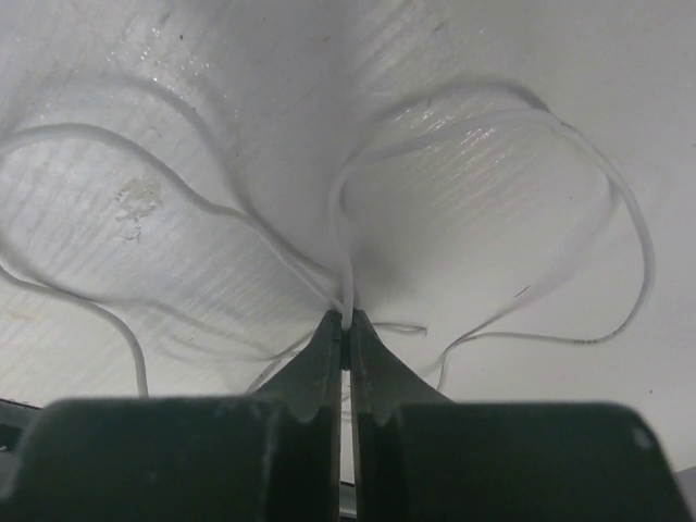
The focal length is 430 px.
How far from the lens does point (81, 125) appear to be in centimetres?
9.3

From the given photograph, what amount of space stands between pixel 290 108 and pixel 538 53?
0.058 m

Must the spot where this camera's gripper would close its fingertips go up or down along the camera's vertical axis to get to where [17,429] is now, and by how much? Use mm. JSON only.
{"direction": "down", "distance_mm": 52}

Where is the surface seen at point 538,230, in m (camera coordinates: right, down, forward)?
(0.061, -0.012, 0.137)

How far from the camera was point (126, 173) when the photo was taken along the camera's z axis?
0.336 feet

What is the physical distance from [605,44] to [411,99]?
46 millimetres

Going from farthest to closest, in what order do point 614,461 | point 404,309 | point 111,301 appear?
1. point 404,309
2. point 111,301
3. point 614,461

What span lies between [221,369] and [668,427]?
30.9 cm

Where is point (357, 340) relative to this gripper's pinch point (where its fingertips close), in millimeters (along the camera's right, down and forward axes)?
(3, 2, -38)

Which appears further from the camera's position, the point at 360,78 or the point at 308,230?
the point at 308,230

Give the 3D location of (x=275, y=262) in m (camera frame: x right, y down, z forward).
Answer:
(-0.023, -0.001, 0.130)

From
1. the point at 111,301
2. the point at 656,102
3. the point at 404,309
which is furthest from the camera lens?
the point at 404,309

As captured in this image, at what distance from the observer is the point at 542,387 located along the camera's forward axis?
0.219 m

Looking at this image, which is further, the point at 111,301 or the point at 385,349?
the point at 111,301

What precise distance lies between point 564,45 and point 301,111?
62 mm

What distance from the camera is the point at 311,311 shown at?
14.9 cm

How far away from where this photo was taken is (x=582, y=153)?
0.118 m

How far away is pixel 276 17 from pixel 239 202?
46 millimetres

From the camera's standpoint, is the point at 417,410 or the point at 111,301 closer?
the point at 417,410

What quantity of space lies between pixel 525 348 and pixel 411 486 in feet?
0.579

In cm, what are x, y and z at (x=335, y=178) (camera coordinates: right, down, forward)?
(-0.4, -2.3, 11.2)

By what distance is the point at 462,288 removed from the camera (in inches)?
6.00

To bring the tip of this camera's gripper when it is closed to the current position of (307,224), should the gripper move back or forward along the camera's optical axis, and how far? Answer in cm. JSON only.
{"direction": "back", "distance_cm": 2.8}

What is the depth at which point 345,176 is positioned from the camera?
4.42 inches

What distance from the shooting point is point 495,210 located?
128 millimetres

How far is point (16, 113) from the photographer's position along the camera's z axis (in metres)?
0.089

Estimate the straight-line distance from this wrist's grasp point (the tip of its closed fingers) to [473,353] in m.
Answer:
0.069
